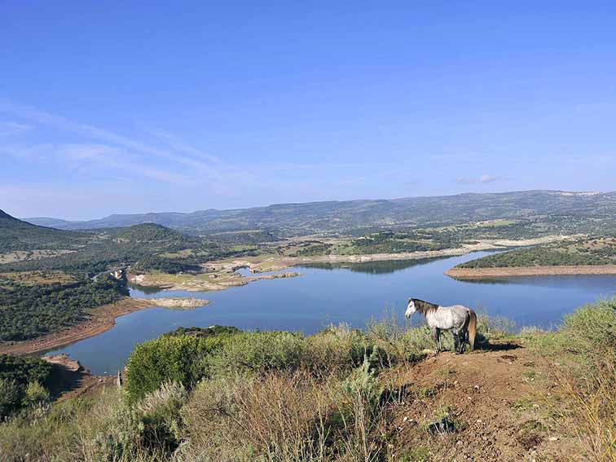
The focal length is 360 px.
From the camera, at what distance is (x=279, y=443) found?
3504 mm

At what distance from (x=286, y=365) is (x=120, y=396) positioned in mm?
4553

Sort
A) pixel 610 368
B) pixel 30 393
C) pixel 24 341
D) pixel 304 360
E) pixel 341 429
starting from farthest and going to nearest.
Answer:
pixel 24 341, pixel 30 393, pixel 304 360, pixel 341 429, pixel 610 368

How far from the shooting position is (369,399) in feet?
15.7

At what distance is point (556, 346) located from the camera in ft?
20.1

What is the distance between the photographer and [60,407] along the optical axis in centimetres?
928

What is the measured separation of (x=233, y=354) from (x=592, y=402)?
259 inches

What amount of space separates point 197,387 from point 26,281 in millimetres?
61544

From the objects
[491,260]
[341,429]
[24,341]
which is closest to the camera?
[341,429]

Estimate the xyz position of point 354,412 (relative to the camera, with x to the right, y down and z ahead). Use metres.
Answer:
(0.57, 2.25, 4.51)

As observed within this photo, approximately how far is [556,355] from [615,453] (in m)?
4.42

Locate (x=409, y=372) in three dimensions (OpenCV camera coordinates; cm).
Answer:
(185, 259, 665)

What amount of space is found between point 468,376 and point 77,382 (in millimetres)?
28826

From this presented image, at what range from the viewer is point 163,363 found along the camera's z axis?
937cm

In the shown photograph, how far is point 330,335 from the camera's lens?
921 cm

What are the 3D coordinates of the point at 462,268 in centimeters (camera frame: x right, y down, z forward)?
(2602, 639, 6150)

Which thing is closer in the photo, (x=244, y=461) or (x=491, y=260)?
(x=244, y=461)

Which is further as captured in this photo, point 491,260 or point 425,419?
point 491,260

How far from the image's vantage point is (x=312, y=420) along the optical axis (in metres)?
3.88

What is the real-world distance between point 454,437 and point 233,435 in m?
2.45

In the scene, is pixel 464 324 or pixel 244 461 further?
pixel 464 324

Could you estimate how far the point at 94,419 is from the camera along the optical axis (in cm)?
576

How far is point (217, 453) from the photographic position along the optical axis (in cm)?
359
